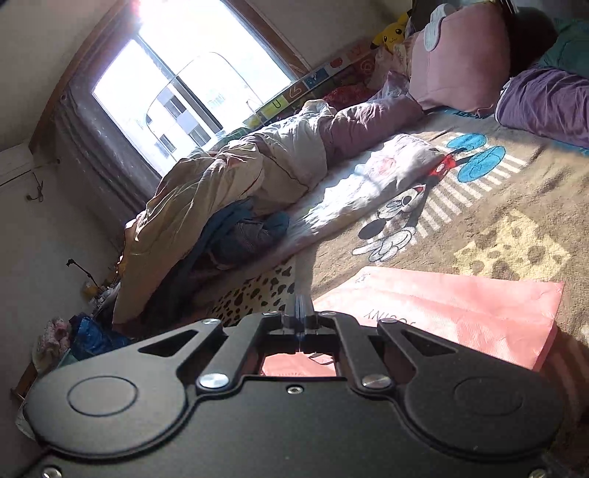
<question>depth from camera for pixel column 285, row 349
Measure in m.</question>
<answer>Approx. 0.10 meters</answer>
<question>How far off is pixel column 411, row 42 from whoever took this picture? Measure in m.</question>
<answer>Approx. 1.04 meters</answer>
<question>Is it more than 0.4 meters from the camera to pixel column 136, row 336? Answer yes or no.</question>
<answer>Yes</answer>
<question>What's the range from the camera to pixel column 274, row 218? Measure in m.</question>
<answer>Approx. 0.89 meters</answer>
